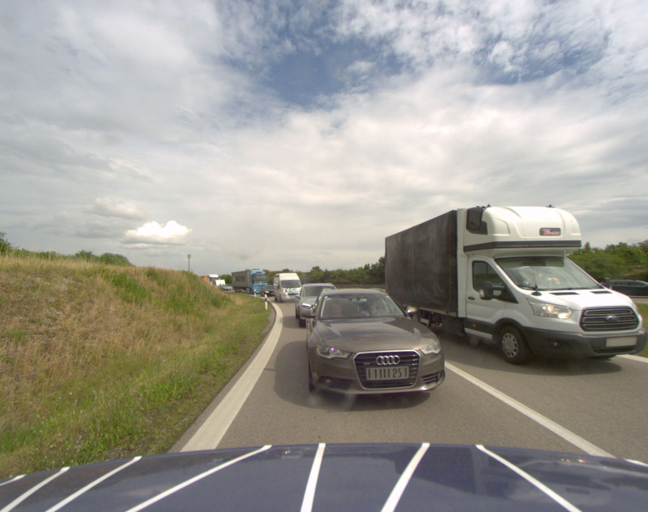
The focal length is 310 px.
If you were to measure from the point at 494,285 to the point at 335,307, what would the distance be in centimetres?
328

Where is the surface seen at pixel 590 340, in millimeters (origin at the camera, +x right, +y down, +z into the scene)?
(4453, 1410, 5000)

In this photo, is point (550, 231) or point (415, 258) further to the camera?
point (415, 258)

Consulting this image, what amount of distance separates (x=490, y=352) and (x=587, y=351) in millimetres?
1517

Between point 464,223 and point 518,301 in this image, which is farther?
point 464,223

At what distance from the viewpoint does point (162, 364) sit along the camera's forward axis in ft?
26.3

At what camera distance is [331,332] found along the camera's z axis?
4.57m

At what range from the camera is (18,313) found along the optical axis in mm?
7242

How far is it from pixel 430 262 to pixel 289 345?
4400 millimetres

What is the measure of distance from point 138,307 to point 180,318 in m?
2.01

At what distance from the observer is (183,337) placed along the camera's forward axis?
36.1ft

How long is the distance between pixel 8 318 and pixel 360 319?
792 centimetres

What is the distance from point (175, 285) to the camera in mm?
19943

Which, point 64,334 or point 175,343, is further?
point 175,343

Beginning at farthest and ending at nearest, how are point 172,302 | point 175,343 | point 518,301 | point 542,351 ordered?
point 172,302, point 175,343, point 518,301, point 542,351

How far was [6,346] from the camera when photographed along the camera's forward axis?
235 inches

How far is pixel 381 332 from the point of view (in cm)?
434

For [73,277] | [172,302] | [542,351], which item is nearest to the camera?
[542,351]

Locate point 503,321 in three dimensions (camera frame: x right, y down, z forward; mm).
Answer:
(3364, 1234, 5632)

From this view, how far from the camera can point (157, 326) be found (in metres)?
11.2

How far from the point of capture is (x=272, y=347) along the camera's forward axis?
817 cm

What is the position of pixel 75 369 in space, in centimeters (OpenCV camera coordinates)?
(-545, 249, 651)

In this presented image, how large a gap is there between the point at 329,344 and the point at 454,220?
479cm
